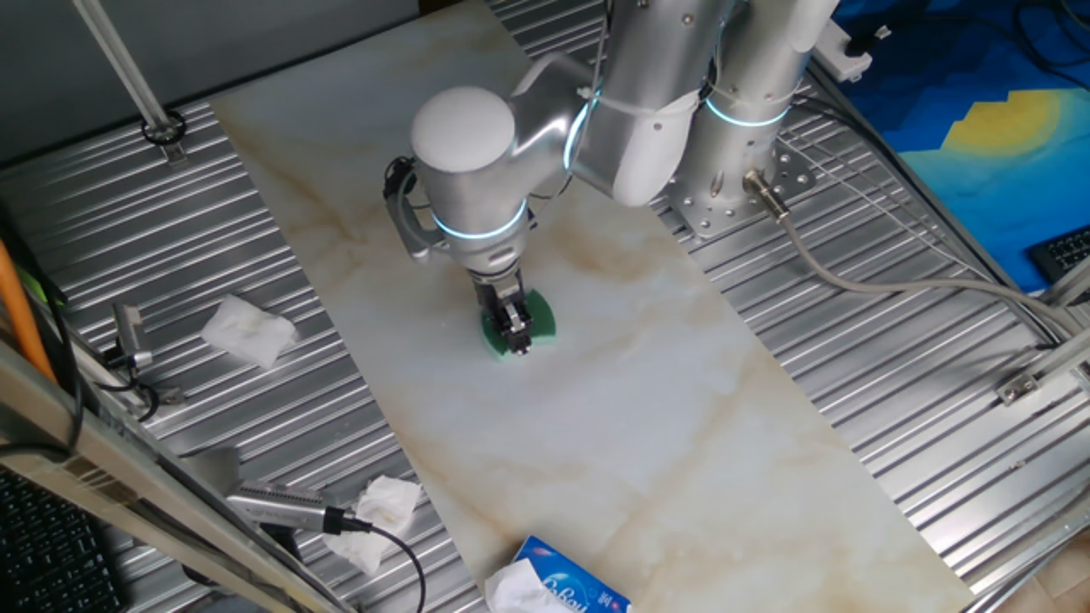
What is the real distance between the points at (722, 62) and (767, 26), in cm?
9.2
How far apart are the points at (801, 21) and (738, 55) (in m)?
0.10
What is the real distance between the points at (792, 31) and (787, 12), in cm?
3.1
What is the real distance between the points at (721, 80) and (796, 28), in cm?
14.1
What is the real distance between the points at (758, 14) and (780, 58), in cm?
6.7
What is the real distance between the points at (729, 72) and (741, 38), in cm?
5.2
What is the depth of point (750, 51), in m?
0.98
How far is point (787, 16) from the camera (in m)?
0.91
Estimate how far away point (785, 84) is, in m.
1.02
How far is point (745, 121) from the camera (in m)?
1.07
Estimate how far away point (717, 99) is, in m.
1.07
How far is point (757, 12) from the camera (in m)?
0.93
